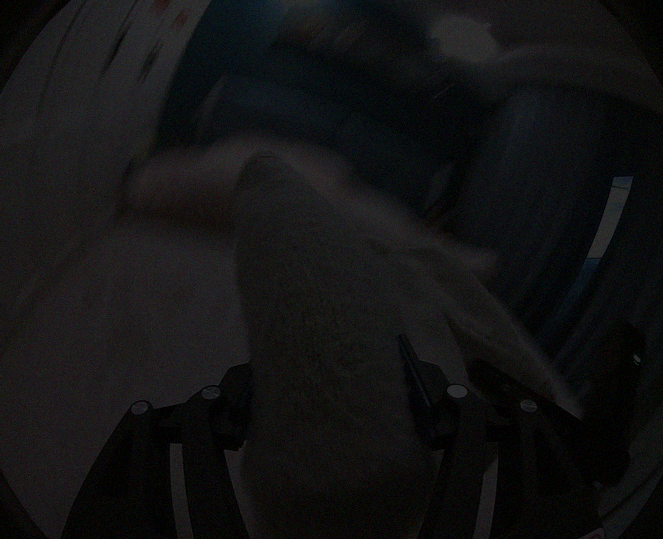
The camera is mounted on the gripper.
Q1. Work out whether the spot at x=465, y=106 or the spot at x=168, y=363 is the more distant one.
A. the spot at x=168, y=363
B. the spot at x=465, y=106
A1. B. the spot at x=465, y=106

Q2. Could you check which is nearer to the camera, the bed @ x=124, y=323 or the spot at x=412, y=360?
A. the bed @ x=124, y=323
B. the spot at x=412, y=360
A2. B. the spot at x=412, y=360

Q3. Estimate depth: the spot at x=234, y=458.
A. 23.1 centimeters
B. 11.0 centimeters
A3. A. 23.1 centimeters

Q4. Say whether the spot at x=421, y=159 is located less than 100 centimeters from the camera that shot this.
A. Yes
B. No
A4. B. No

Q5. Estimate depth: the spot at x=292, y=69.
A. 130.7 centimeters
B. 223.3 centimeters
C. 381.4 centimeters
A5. A. 130.7 centimeters

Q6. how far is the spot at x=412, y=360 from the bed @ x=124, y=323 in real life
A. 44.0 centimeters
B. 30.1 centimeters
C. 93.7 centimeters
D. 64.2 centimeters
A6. A. 44.0 centimeters

